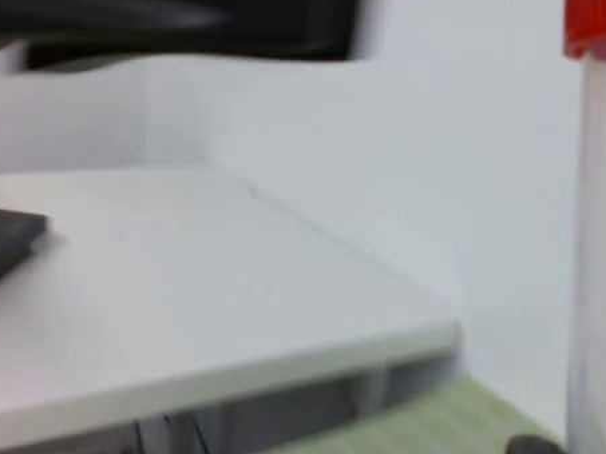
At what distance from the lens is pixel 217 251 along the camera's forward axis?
2.802 feet

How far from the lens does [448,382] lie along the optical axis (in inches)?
30.54

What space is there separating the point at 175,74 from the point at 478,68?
61.0 cm

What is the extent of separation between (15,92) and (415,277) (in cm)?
63.3

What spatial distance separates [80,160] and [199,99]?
0.668ft

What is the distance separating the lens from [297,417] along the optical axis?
79.4cm

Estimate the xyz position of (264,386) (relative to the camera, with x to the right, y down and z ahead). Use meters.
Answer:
(-0.032, 0.133, 0.664)

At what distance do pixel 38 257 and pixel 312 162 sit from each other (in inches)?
12.75

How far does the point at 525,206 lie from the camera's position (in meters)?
0.68

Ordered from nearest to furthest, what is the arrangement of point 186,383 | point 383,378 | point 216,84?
point 186,383
point 383,378
point 216,84

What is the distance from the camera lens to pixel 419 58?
755 millimetres

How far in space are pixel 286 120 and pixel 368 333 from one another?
350 millimetres

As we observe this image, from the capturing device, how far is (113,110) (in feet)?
3.97

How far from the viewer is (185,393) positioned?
0.62m

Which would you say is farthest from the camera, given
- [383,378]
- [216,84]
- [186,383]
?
[216,84]

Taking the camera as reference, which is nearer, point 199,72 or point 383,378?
point 383,378

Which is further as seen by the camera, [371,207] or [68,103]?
[68,103]

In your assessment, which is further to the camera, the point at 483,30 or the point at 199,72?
the point at 199,72

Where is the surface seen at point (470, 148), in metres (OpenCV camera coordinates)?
(0.148, -0.069, 0.721)

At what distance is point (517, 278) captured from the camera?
69.9 centimetres

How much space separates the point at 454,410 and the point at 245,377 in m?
0.21

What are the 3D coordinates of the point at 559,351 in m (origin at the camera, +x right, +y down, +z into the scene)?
(0.215, 0.105, 0.673)

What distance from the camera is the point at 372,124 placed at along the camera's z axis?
833 mm
